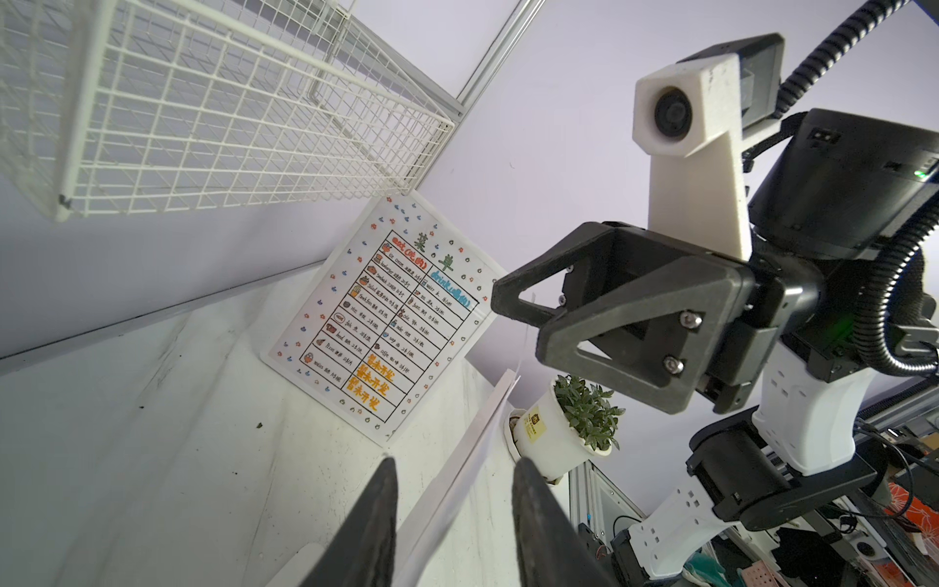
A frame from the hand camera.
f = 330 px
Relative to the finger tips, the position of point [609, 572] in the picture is lower.
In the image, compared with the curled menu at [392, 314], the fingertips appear lower.
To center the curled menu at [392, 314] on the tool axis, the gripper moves 9.8 cm to the left and 15.3 cm down.
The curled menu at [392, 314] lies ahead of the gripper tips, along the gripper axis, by 33.8 cm.
